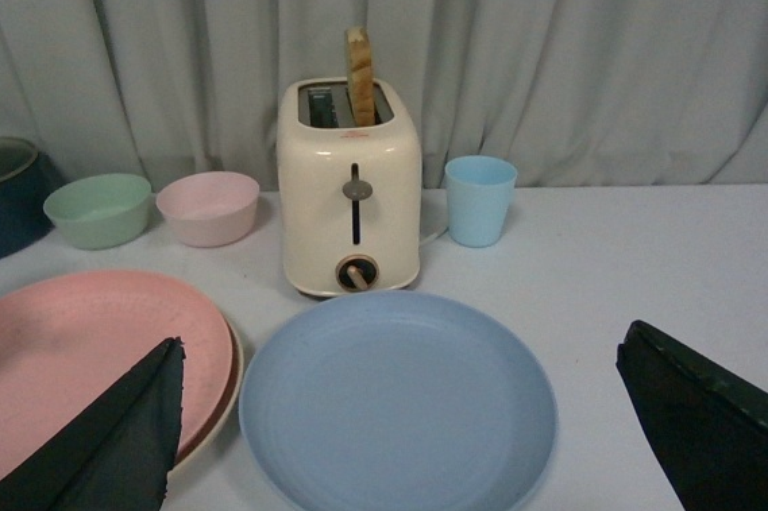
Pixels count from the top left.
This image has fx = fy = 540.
how much to move the arm left or right and up or down so it lines up with the light blue plate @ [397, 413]
Report lengths in cm. Reply in plain English. 3.7 cm right and 25.5 cm down, roughly.
How far must the end effector move forward until its tips are level with the light blue plate? Report lengths in cm. Reply in plain English. Something like 19.9 cm.
